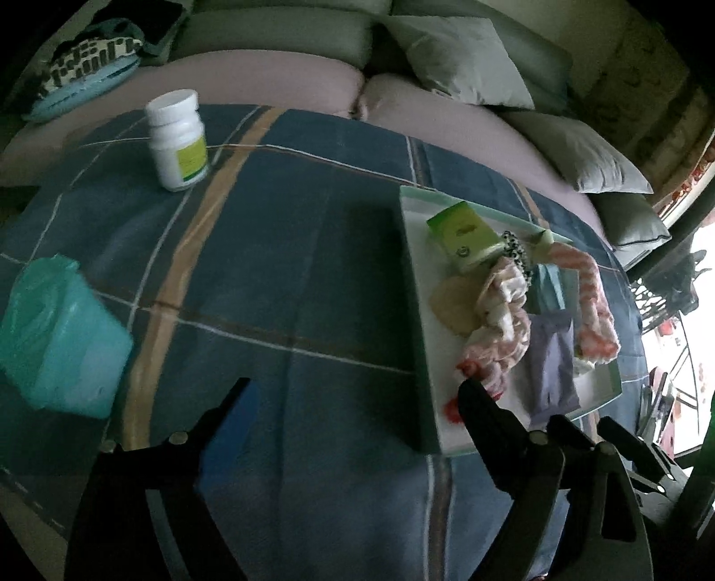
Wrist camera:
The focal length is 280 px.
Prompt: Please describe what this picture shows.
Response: The picture shows a table covered with a dark striped cloth, holding several items including a tray of small articles, in front of a cushioned sofa, with black gripper parts visible in the foreground.

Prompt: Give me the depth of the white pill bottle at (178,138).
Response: Roughly 176 millimeters from the viewpoint.

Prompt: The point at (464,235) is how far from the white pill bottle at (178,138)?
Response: ~278 millimeters

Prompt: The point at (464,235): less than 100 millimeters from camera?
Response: no

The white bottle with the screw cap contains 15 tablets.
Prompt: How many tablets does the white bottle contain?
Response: The white bottle contains 15 tablets.

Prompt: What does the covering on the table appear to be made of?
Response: The covering appears to be made of fabric.

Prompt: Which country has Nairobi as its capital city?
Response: Kenya

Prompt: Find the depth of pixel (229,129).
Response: About 281 millimeters.

